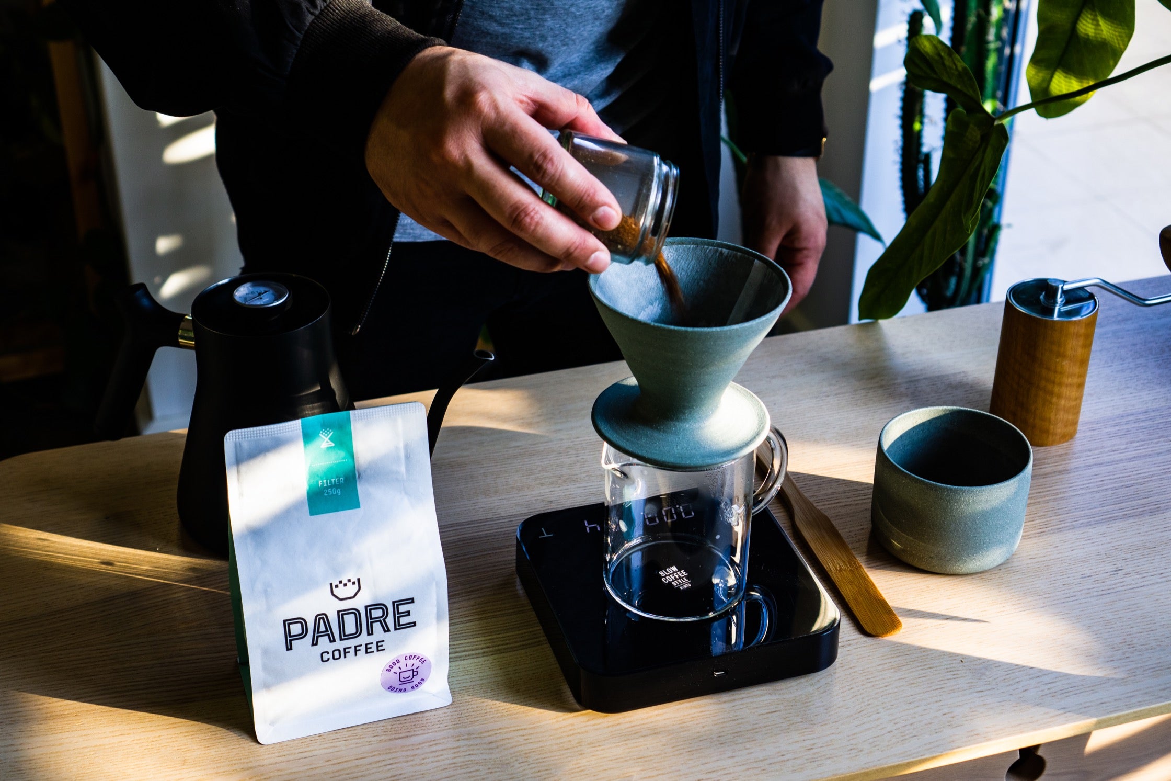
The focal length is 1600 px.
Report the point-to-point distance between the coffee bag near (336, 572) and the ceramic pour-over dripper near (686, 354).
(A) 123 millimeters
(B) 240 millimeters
B

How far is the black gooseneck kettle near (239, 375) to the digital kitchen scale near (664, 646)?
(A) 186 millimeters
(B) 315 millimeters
B

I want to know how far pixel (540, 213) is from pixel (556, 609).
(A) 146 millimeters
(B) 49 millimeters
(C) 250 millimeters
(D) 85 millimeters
C

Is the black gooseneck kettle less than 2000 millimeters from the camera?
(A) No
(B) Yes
B

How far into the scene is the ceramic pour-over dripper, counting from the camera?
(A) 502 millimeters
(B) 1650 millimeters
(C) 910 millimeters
C

